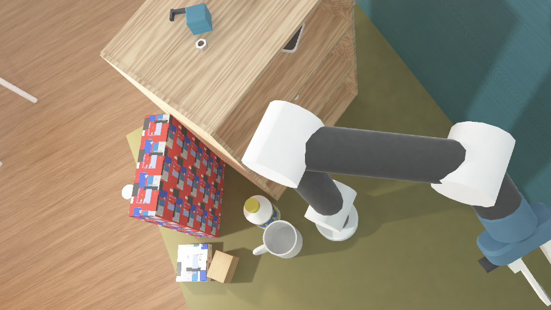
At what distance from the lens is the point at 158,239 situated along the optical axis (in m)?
1.66

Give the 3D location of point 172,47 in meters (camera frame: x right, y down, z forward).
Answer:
(-0.161, -0.168, 0.598)

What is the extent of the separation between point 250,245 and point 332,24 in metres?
0.53

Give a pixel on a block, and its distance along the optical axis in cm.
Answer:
(222, 267), 85.9 cm

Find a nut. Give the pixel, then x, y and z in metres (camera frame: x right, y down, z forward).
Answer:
[200,43], at (-0.115, -0.171, 0.583)

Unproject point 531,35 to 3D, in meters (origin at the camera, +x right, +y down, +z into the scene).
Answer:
(0.350, -0.163, 0.522)

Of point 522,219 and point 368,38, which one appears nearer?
point 522,219

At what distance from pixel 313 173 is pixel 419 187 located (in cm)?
45.9

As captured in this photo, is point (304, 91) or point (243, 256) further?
point (243, 256)

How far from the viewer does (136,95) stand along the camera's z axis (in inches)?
76.49

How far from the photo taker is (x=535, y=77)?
0.56 meters

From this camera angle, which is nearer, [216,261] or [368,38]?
[216,261]

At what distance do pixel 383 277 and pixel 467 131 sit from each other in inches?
18.48

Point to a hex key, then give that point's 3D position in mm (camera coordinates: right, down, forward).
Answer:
(176, 12), at (-160, -229, 613)

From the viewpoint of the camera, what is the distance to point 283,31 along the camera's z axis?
1.840ft

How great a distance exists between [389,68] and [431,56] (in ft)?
0.54

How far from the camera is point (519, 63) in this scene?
0.57 metres

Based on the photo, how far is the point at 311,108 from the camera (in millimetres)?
825

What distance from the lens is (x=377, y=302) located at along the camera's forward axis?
0.81 m

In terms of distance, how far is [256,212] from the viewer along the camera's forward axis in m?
0.80
